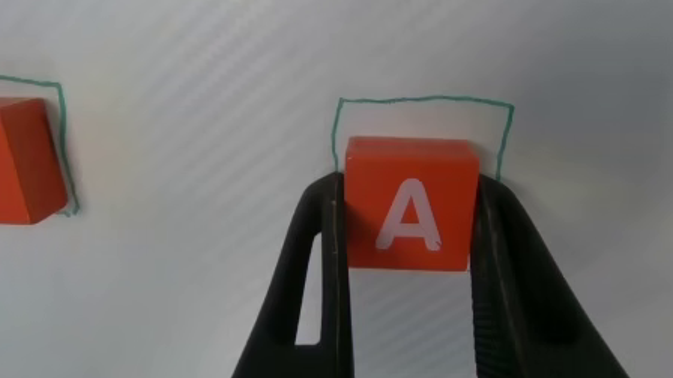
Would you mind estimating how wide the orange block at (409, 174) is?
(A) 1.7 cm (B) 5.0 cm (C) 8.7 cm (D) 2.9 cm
D
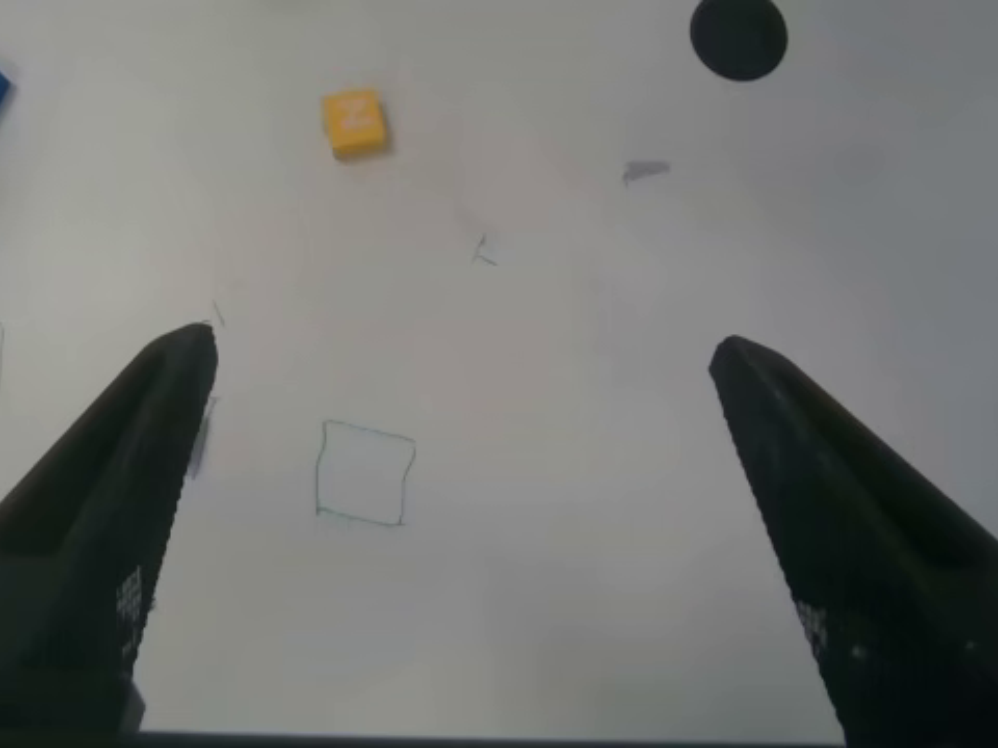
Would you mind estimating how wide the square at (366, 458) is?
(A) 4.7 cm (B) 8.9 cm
A
